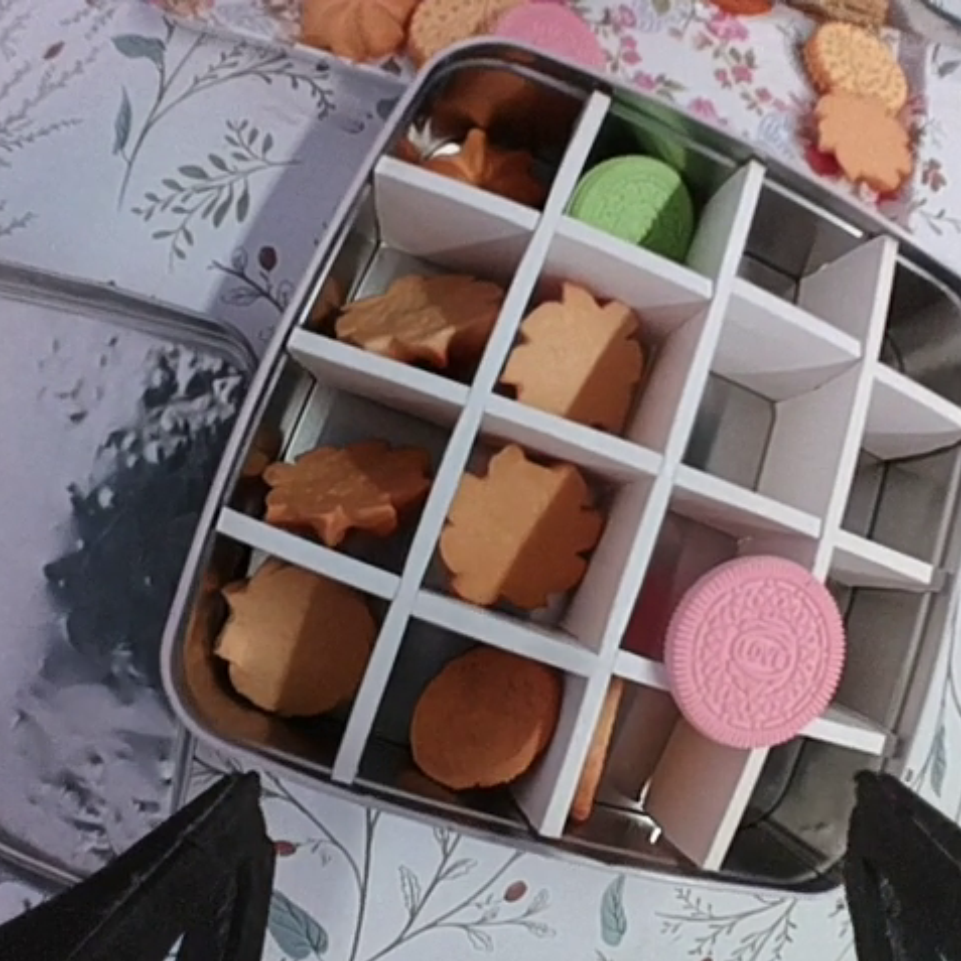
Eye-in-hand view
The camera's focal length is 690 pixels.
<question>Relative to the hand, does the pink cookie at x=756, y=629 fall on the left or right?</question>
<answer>right</answer>
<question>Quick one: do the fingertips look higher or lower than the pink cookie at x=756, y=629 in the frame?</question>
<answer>lower</answer>
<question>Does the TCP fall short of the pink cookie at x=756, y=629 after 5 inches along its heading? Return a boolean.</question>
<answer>false</answer>
